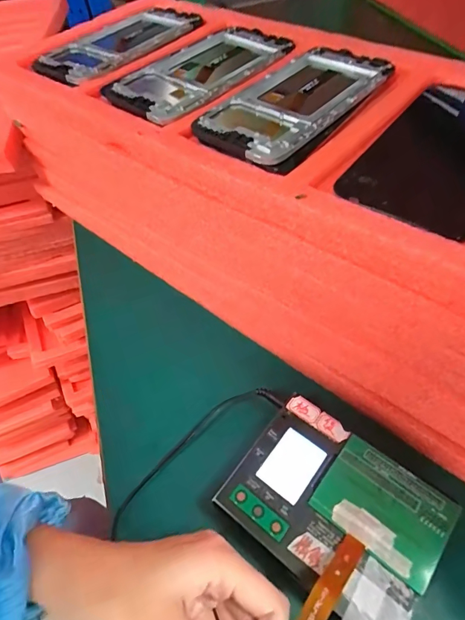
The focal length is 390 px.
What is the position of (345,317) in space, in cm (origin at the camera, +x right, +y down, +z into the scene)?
(7.2, 0.5, 24.9)

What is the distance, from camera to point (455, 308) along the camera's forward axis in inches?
7.12

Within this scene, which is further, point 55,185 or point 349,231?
point 55,185

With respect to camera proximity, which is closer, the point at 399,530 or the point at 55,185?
the point at 399,530

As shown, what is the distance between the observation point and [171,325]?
389 mm

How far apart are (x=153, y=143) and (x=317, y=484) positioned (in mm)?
249

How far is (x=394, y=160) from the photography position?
0.231m

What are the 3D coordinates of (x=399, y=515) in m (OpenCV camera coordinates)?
(0.103, 0.127, 0.240)

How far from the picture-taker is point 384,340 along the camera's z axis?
23.5 centimetres

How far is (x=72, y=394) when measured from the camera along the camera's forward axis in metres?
0.808

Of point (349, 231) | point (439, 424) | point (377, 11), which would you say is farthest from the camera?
point (377, 11)

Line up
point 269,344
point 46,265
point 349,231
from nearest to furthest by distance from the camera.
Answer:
1. point 349,231
2. point 269,344
3. point 46,265

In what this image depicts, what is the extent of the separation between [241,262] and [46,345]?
548mm

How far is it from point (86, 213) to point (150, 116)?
7.06 inches

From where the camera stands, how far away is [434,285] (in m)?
0.181

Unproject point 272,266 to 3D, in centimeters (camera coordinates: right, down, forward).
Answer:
(2.7, -2.9, 26.1)

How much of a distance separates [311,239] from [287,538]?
180 millimetres

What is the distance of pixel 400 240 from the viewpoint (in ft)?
0.586

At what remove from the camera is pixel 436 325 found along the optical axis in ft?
0.640

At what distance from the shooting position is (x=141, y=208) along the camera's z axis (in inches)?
13.23

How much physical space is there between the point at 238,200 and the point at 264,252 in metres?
0.040

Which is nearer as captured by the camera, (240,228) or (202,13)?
(240,228)

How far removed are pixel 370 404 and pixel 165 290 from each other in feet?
0.753
